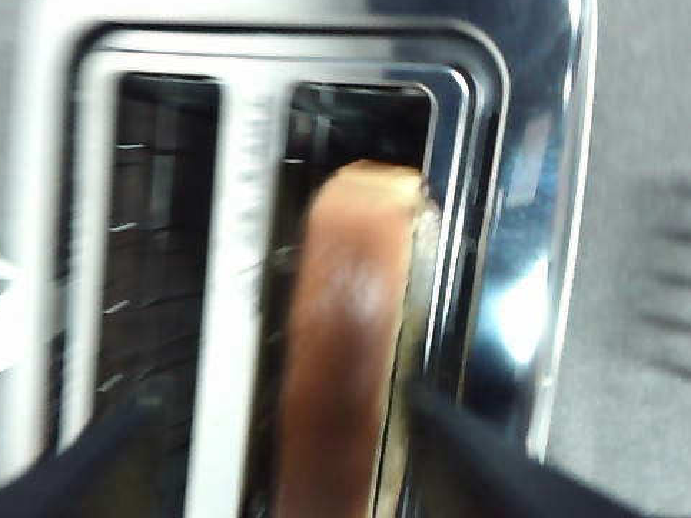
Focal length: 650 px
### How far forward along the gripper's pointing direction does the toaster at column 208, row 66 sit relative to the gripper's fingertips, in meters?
0.068 m

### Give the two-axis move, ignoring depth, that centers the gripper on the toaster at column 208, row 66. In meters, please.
0.021 m left / 0.061 m up

